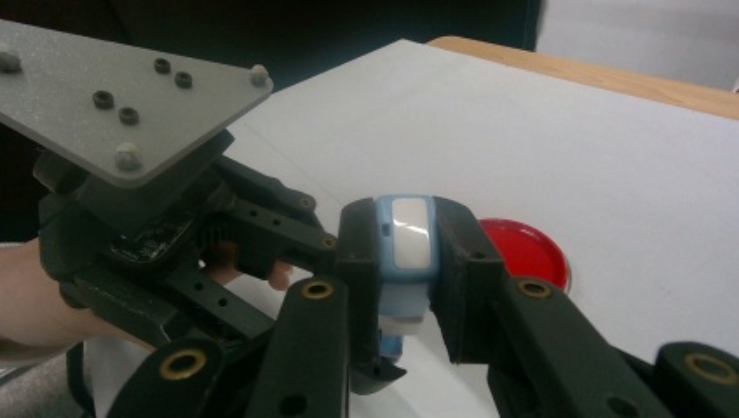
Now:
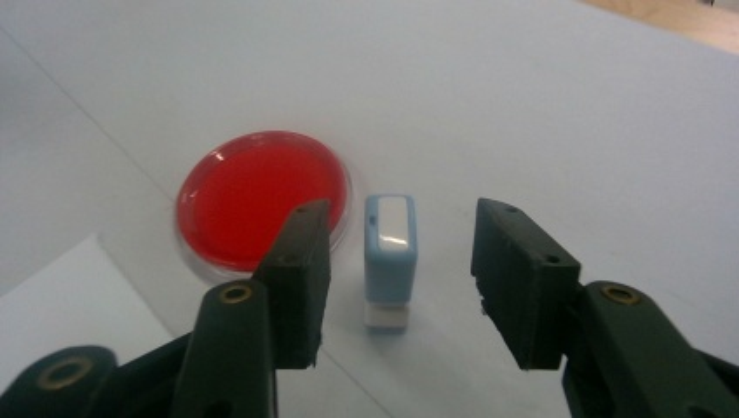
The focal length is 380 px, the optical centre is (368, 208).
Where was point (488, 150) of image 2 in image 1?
[675, 241]
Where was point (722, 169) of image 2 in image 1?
out of view
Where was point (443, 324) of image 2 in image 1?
hidden
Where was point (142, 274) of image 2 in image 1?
hidden
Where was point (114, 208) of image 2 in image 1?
hidden
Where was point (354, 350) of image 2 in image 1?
hidden
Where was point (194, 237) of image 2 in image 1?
hidden
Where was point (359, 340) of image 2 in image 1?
hidden
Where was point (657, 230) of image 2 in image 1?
out of view
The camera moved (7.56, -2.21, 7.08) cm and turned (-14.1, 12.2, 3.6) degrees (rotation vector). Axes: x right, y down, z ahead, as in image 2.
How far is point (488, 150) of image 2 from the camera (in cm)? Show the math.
In image 1: (675, 241)
Lens distortion: small
Corrected for the turn = (675, 241) rotated by (14.1, -12.2, -3.6) degrees = (561, 134)
Parallax in x = 561 − 488 = 73 px
Pixels from centre = 561 − 368 = 193 px
Depth = (focal length × move right − pixels from centre × move ahead) ÷ parallax = (380 × 7.56 − 193 × 7.08) ÷ 73 = (2872.8 − 1366.44) ÷ 73 = 1506.36 ÷ 73 = 20.6 cm
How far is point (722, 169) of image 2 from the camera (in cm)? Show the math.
In image 1: out of view, so can't triangulate
Estimated depth ≈ 18.5 cm
